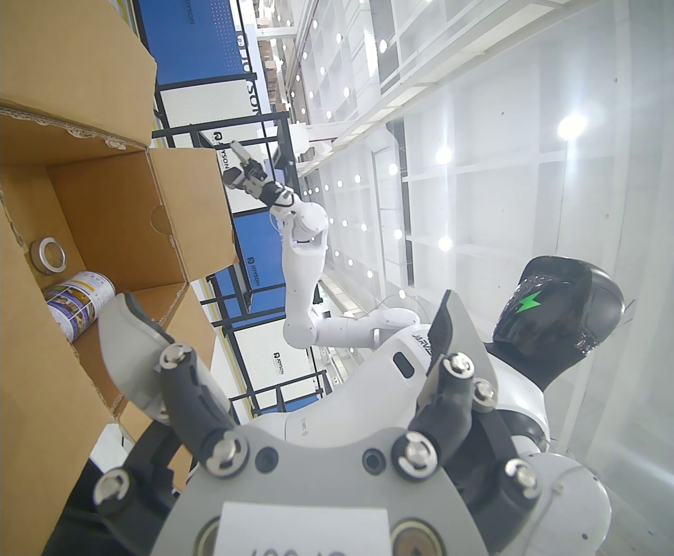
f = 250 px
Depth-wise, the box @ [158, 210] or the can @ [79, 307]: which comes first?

can

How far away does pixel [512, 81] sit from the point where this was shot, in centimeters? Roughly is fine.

255

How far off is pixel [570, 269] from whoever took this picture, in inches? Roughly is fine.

17

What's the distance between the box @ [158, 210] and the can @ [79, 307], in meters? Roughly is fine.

0.19

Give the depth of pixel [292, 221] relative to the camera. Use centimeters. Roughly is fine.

61

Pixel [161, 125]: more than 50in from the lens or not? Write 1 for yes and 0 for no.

1

